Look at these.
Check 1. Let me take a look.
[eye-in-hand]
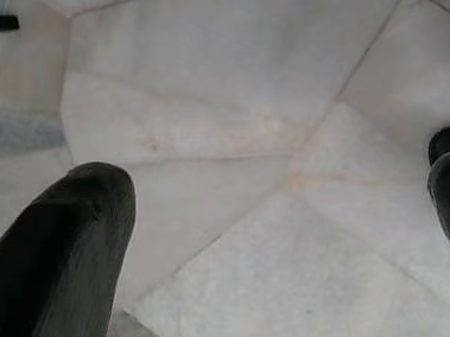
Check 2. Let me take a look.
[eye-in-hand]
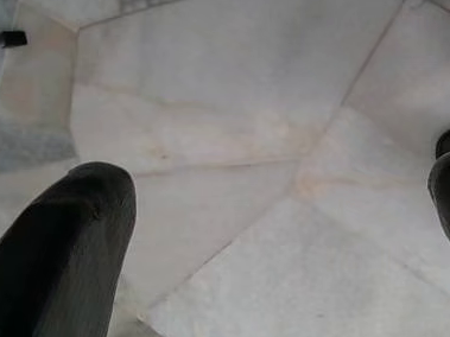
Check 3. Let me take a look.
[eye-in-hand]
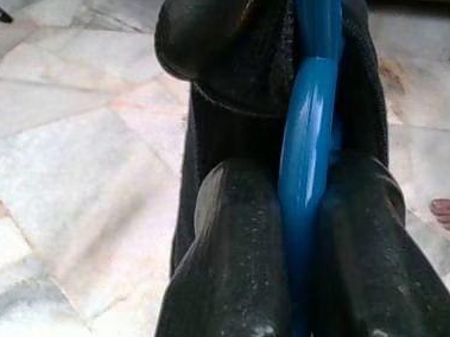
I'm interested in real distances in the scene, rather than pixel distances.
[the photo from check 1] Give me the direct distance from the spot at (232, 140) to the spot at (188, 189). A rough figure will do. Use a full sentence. The 3D distance between the spot at (232, 140) and the spot at (188, 189) comes to 0.10 meters.
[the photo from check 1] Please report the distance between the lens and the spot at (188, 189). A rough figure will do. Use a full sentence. The camera depth at the spot at (188, 189) is 0.70 meters.
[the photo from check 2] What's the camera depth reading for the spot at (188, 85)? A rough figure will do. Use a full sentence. Along the camera's viewing axis, the spot at (188, 85) is 0.68 meters out.
